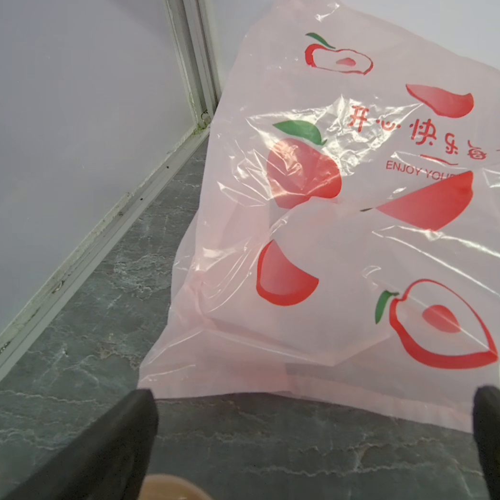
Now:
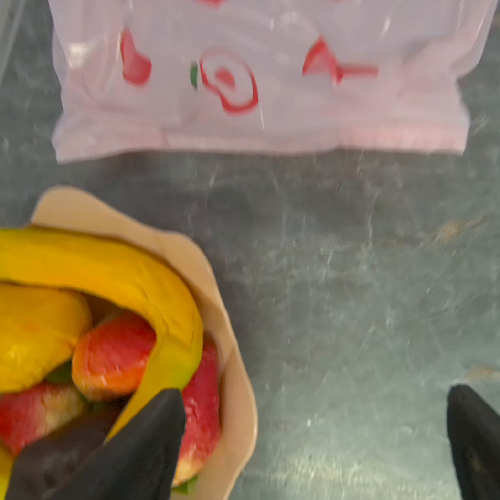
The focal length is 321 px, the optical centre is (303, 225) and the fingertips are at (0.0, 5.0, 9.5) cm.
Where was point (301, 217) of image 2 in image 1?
out of view
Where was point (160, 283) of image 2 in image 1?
out of view
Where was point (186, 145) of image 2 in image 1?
[330, 397]
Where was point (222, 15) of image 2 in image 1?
[435, 244]
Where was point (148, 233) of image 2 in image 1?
out of view
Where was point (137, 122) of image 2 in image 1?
[262, 354]
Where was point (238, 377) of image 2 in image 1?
out of view
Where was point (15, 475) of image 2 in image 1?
out of view
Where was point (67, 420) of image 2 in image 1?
out of view
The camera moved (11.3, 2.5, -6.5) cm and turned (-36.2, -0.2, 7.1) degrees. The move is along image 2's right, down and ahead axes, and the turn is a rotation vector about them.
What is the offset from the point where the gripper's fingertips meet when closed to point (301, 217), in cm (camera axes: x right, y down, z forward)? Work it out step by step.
Match in image 1: out of view, so can't triangulate
Estimated depth ≈ 25.9 cm
Right of the camera = (x - centre x) · depth / focal length = (301 - 303) · 25.9 / 321 = -0.2 cm
Down from the camera = (y - centre y) · depth / focal length = (217 - 225) · 25.9 / 321 = -0.6 cm
Offset = (right, down, depth) - fingertips = (-0.2, -0.6, 25.9) - (0.0, 5.0, 9.5) = (-0.2, -5.6, 16.4) cm
Is that point where the fingertips would close? no
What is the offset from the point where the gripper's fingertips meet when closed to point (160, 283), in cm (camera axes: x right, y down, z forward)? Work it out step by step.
Match in image 1: out of view, so can't triangulate
Estimated depth ≈ 19.6 cm
Right of the camera = (x - centre x) · depth / focal length = (160 - 303) · 19.6 / 321 = -8.7 cm
Down from the camera = (y - centre y) · depth / focal length = (283 - 225) · 19.6 / 321 = 3.5 cm
Offset = (right, down, depth) - fingertips = (-8.7, 3.5, 19.6) - (0.0, 5.0, 9.5) = (-8.7, -1.5, 10.1) cm
Is that point where the fingertips would close? no
